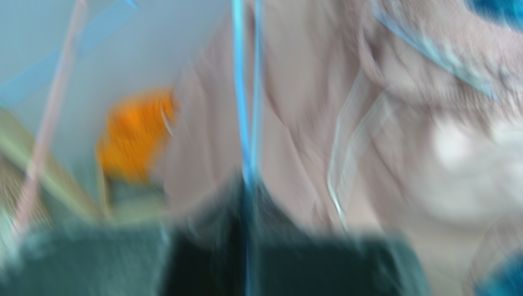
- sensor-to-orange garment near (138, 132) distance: 0.445 m.
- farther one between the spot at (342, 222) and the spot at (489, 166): The spot at (342, 222).
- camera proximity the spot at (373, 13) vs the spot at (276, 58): The spot at (373, 13).
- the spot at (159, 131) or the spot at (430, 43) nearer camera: The spot at (430, 43).
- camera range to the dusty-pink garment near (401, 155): 0.344 m.
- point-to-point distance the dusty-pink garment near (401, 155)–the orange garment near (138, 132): 0.402 m.
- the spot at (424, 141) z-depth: 0.305 m.
